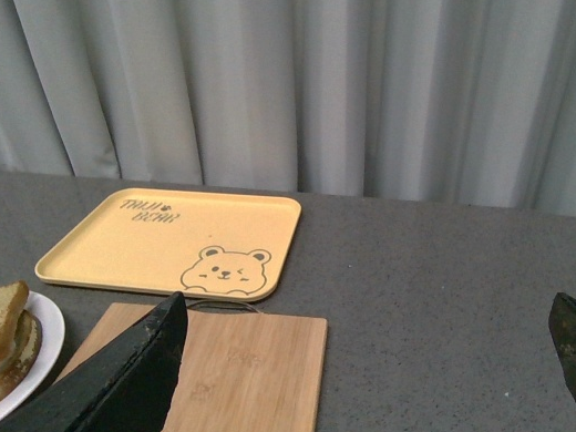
sideways and vertical correction to aim the gripper at the plate at [50, 347]? Answer in a sentence.
To point right at the plate at [50, 347], I need to shift 0.271 m left and 0.259 m down.
Along the direction of approach, how far does the plate at [50, 347] lie ahead of the tips? Answer in a sentence.
The along-axis distance from the fingertips to the plate at [50, 347] works out to 0.219 m.
